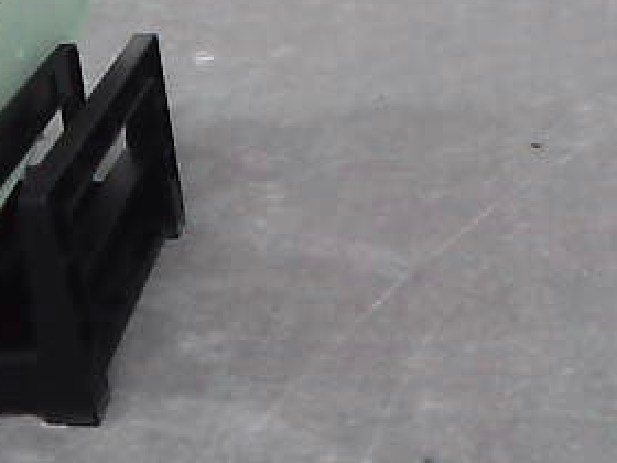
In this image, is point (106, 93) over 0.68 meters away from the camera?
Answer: nope
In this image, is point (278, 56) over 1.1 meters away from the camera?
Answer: nope
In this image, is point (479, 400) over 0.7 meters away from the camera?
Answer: nope
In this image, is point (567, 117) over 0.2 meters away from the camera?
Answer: yep
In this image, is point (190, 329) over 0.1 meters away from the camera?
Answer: yep
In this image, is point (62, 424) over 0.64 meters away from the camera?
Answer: nope
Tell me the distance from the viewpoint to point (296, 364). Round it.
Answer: roughly 0.32 meters
